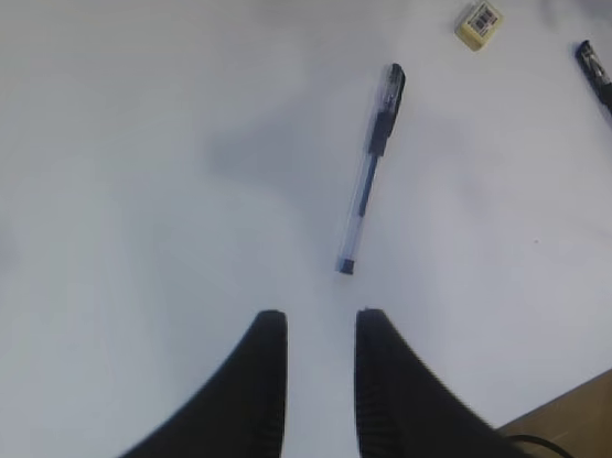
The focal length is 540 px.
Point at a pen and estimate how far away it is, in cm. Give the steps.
Position in the image: (394, 84)
Opposite edges: (344, 273), (399, 65)
Size in the image = √((399 − 344)² + (273 − 65)²) = 215 px
Real size ≈ 14.9 cm
Distance from the camera = focal length × real size / size in the image = 540 × 14.9 / 215 = 37.4 cm
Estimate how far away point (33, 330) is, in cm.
28.7
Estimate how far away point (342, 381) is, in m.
0.331
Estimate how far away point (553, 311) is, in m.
0.385
